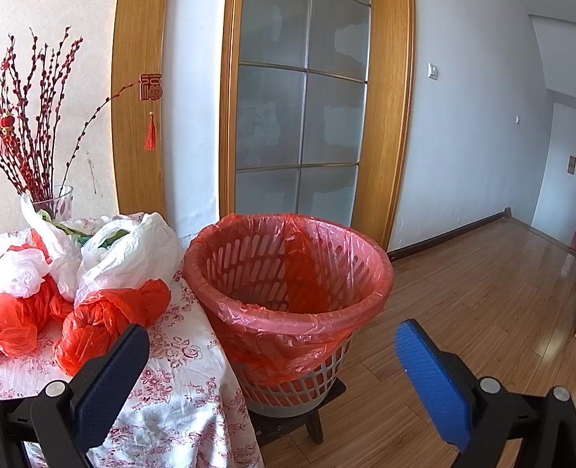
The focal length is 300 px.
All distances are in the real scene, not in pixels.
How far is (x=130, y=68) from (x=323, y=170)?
113.6 cm

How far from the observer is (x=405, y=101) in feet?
4.364

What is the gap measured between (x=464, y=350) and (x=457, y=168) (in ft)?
4.341

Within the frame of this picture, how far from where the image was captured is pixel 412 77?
4.222ft

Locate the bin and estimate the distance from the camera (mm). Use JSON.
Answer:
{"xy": [288, 292], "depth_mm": 551}

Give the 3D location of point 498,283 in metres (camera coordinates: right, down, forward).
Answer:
(1.391, 0.319, 1.589)

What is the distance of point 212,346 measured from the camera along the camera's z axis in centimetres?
25.3

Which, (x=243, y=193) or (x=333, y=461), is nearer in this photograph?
(x=333, y=461)

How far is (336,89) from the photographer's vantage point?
144.5cm

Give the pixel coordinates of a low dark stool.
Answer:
(303, 418)

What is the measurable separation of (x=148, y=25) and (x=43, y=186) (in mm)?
558

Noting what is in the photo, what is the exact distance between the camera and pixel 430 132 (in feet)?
5.071

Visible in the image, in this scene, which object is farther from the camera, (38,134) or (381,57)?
(381,57)

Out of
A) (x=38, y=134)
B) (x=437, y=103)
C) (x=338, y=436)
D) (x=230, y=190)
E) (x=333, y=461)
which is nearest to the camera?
(x=38, y=134)

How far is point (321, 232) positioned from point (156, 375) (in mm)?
357

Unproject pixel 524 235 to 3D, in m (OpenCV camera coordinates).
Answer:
(2.599, 0.005, 2.510)

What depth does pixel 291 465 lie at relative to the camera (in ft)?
2.148

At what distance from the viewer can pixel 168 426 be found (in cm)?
19.9

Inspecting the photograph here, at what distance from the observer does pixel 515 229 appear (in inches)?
103.73
